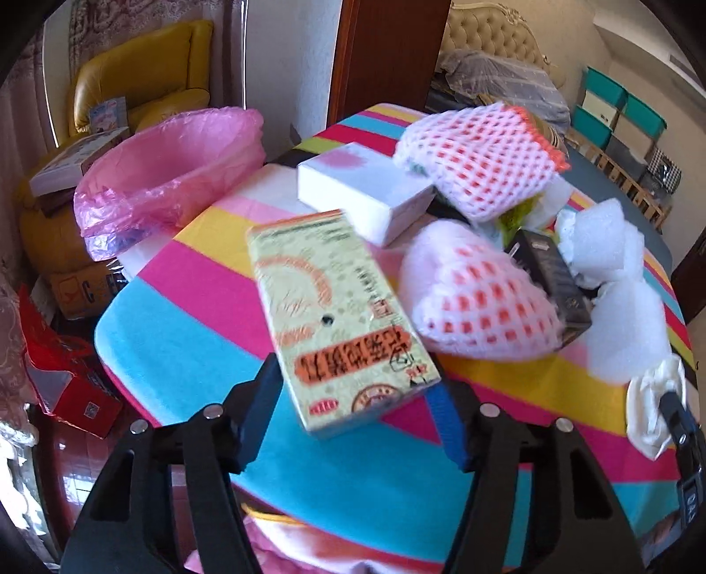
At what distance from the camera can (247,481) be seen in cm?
9.8

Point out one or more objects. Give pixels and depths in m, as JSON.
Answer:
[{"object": "white box", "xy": [366, 190], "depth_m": 0.176}, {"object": "black box", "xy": [552, 274], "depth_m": 0.146}, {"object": "yellow carton", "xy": [340, 318], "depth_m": 0.102}, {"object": "pink bag", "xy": [168, 172], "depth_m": 0.320}]

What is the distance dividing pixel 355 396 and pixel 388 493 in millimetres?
64

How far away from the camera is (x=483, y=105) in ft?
3.54

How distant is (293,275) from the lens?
0.361 feet

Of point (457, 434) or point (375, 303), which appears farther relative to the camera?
point (375, 303)

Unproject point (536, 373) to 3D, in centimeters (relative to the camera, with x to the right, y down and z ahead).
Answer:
(12.4, 5.6, 14.6)

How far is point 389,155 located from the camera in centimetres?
29.5

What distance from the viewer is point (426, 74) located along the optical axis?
554mm

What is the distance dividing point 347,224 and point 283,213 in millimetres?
100

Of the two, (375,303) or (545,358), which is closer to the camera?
(375,303)

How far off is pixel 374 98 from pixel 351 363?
0.72 metres

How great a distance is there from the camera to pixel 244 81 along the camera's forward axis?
101.8 cm

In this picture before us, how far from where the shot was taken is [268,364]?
4.04 inches

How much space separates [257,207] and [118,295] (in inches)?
5.25

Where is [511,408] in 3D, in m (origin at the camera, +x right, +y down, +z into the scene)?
(0.095, 0.070, 0.131)

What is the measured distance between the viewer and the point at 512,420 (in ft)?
0.22

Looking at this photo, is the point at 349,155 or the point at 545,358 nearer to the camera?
the point at 545,358
